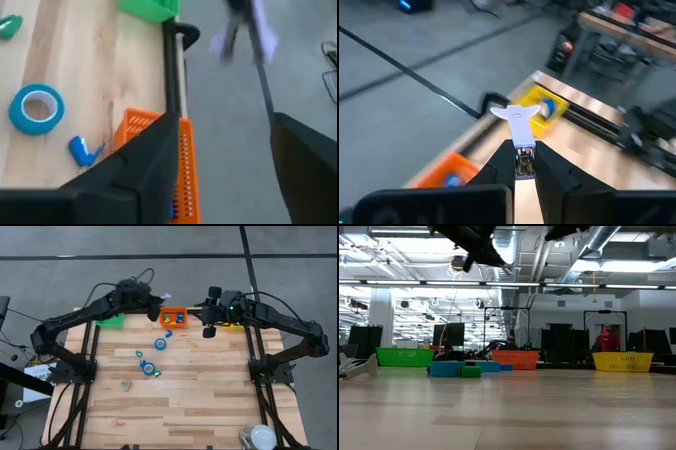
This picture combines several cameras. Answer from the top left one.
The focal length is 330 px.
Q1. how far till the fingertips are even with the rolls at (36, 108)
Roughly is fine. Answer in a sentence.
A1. For the fingertips to be even with the rolls at (36, 108), the arm must advance 28 cm.

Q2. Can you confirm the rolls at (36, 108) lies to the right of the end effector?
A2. no

